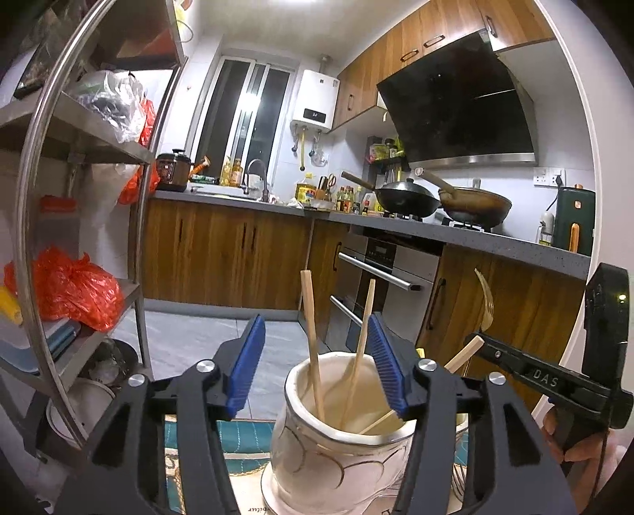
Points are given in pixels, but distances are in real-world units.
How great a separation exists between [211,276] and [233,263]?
166mm

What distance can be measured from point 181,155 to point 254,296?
107.7 centimetres

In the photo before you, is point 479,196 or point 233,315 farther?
point 233,315

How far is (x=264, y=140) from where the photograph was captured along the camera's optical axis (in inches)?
78.83

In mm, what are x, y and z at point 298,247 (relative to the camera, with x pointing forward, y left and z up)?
(1592, 99, 78)

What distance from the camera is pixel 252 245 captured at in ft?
4.881

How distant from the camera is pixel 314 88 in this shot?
173.4 cm

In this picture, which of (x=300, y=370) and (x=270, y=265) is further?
(x=270, y=265)

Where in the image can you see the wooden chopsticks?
(313, 341)

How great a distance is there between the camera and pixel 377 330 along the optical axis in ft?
0.370

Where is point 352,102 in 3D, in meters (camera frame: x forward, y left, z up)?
(1.567, -0.292, 1.195)

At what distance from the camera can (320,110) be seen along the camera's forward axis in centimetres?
179.9

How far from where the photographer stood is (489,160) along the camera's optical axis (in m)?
0.882

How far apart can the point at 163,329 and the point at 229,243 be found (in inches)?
26.49

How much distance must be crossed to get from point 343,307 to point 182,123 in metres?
1.787

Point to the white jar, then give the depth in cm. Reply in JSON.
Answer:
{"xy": [341, 448], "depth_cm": 9.0}

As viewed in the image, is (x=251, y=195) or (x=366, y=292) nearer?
(x=366, y=292)

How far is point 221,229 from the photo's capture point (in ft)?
4.596

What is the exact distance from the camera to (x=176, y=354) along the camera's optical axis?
1032 mm
